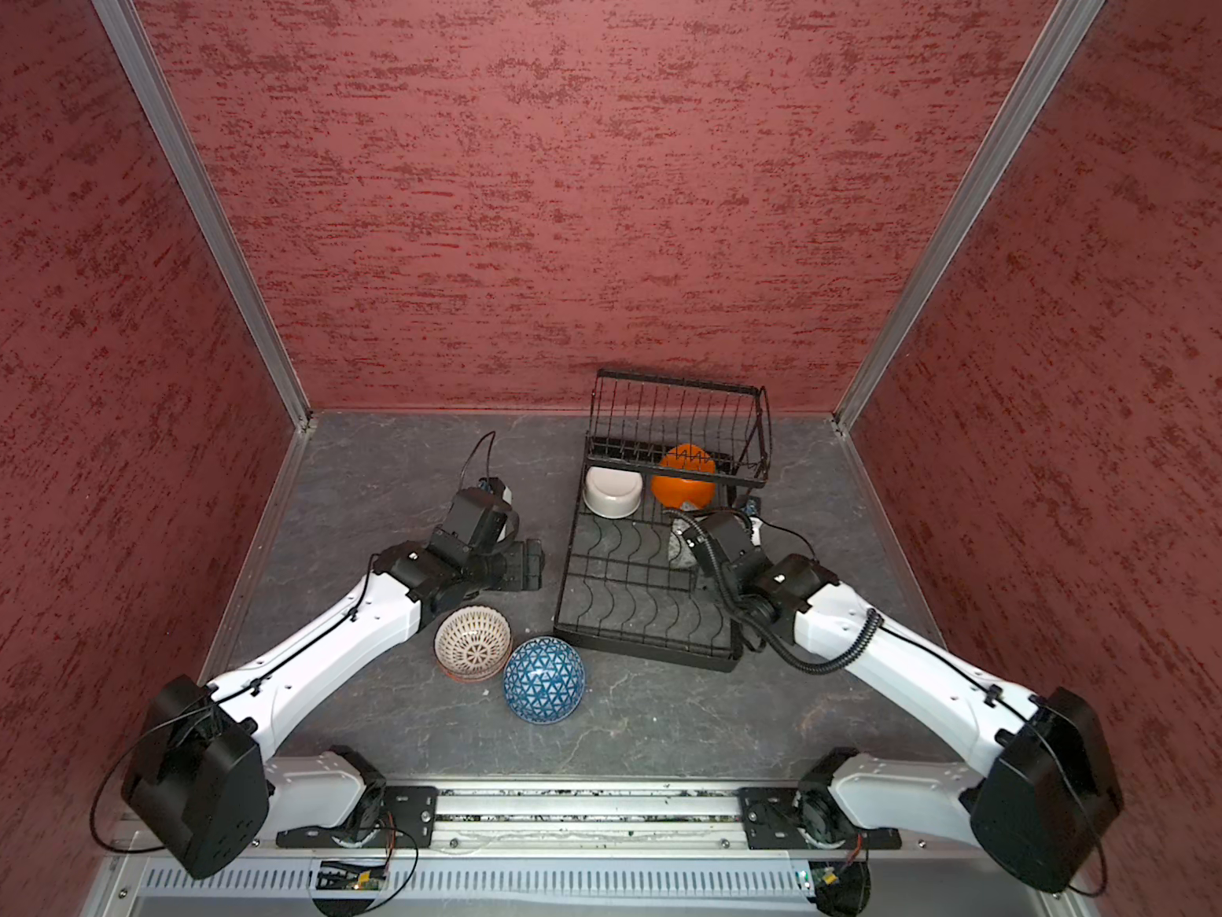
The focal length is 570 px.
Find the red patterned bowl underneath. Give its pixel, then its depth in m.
(459, 675), 0.818 m
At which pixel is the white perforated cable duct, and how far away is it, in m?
(787, 878), 0.717 m
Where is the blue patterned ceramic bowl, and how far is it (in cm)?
(544, 679), 84.3 cm
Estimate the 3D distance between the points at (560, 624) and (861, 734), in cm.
46.6
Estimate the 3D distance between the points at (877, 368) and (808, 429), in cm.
17.6
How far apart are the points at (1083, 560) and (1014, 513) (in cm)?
12.5
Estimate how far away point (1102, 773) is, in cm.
42.7
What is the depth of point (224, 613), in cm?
99.1
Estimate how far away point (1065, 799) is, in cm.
40.3
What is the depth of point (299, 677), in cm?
45.6
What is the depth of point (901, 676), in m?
0.477
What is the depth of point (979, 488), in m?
0.892
